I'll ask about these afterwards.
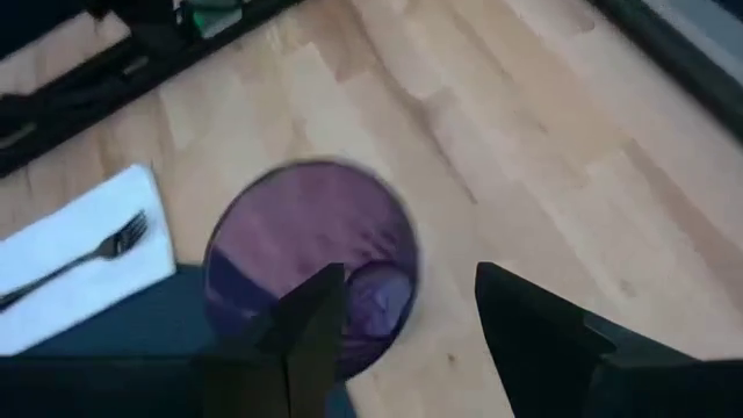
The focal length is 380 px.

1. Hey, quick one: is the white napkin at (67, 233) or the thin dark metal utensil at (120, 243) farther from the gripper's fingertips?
the white napkin
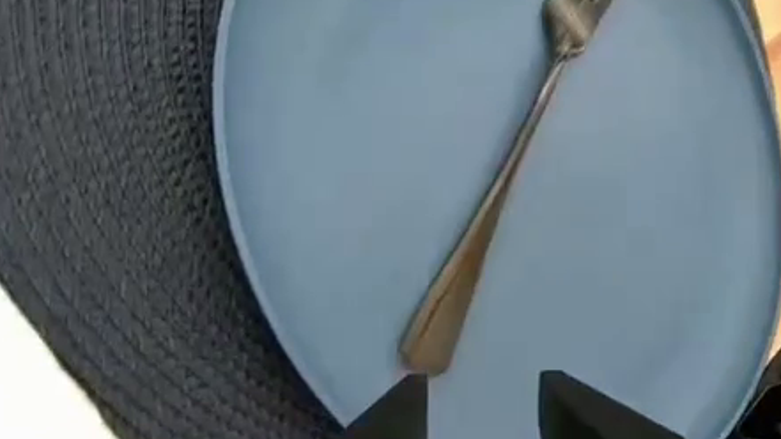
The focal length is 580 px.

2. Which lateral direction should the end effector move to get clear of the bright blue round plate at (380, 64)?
right
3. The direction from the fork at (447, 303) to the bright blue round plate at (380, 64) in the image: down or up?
up
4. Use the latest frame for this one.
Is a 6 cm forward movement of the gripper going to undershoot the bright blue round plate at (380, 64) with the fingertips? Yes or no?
yes
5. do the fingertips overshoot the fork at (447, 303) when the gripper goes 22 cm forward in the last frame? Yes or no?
yes
